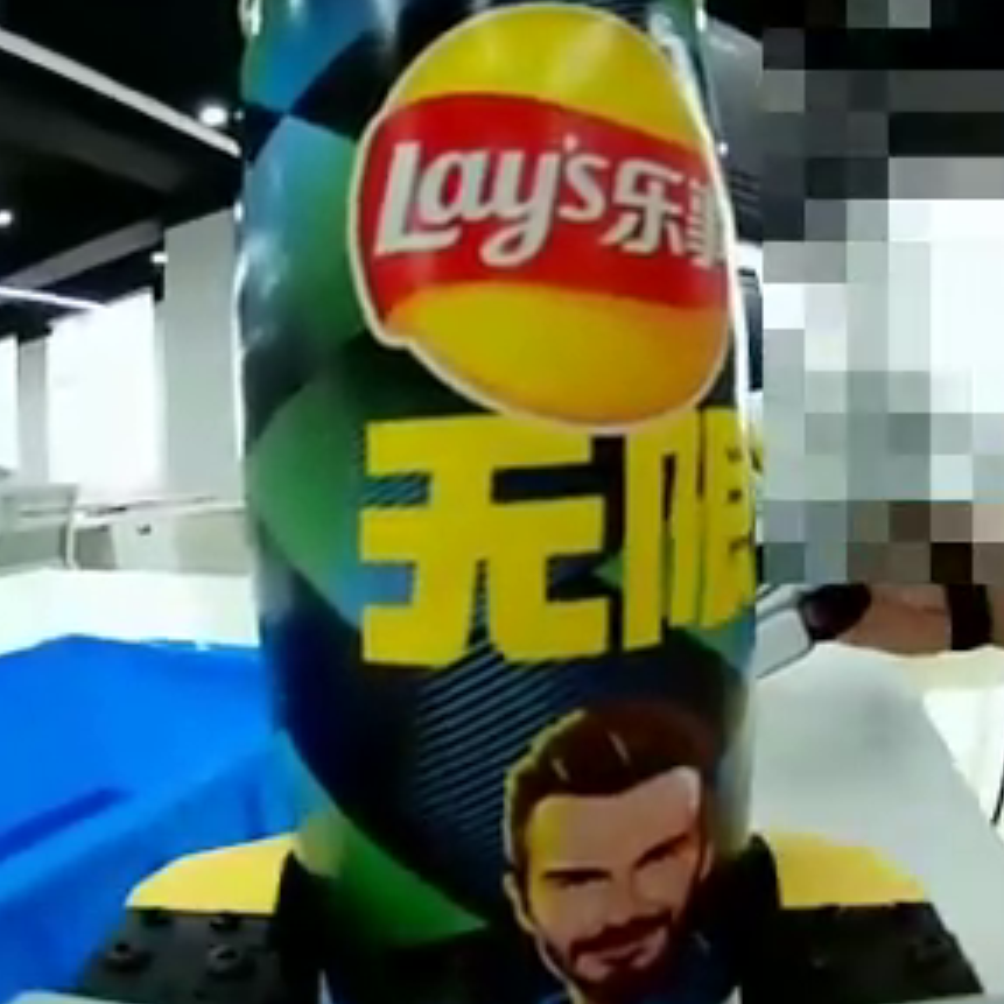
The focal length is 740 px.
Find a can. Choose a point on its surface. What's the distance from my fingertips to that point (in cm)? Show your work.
Where the fingertips would meet: at (513, 780), depth ≈ 12.4 cm
Can: at (491, 341), depth ≈ 6.4 cm
Ahead = object depth − fingertip depth = 6.4 − 12.4 = -6.0 cm
Right of the fingertips ≈ -0.1 cm
Down from the fingertips ≈ -6.4 cm
Distance = √(ahead² + right² + down²) = √((-6.0)² + (-0.1)² + (-6.4)²) = 8.8 cm
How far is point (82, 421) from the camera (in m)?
4.862
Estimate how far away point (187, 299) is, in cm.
417.9
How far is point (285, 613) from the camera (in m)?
0.072
